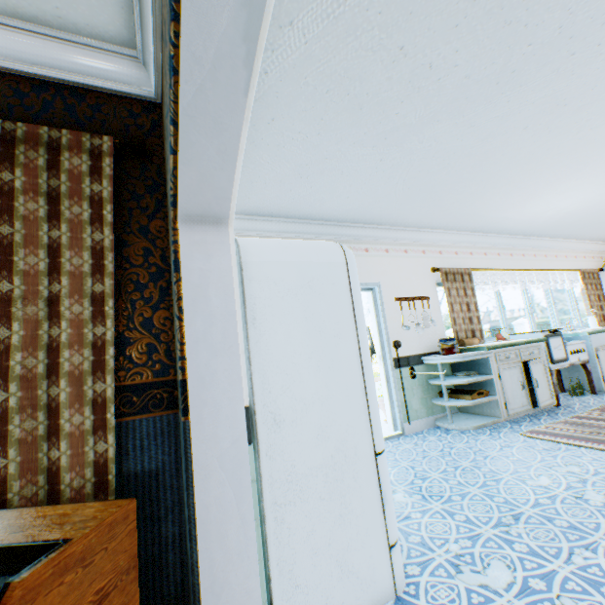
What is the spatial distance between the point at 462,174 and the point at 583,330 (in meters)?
4.59

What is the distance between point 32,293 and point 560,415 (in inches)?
242

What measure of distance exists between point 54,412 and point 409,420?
14.4 feet

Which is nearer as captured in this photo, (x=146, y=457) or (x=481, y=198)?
(x=146, y=457)

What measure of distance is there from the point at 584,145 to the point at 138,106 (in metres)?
4.39

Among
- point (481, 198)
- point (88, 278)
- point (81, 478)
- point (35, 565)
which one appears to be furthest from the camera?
point (481, 198)

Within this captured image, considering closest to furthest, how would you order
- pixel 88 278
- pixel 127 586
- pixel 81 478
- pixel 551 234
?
pixel 127 586, pixel 81 478, pixel 88 278, pixel 551 234

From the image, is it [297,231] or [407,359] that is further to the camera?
[407,359]

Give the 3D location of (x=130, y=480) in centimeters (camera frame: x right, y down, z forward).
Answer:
(-85, 87, 153)

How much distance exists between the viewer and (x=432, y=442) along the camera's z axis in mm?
4046

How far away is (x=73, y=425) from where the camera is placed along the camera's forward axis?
4.58 feet

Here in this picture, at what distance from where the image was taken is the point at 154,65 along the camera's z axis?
1734 millimetres

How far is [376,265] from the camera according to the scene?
497 cm

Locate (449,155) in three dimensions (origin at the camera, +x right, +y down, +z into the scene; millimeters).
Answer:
(1557, -1556, 3296)

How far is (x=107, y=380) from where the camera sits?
1.48 metres

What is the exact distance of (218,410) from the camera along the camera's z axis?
4.60 feet

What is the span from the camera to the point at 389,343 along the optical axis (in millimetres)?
4737

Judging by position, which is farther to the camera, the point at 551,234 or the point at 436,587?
the point at 551,234

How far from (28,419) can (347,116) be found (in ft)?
9.32

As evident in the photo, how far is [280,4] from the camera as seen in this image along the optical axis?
1.70m

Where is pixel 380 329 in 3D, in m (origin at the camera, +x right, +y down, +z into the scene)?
(1.20, 0.42, 4.80)

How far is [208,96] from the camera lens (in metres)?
1.14

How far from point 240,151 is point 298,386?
1.17m
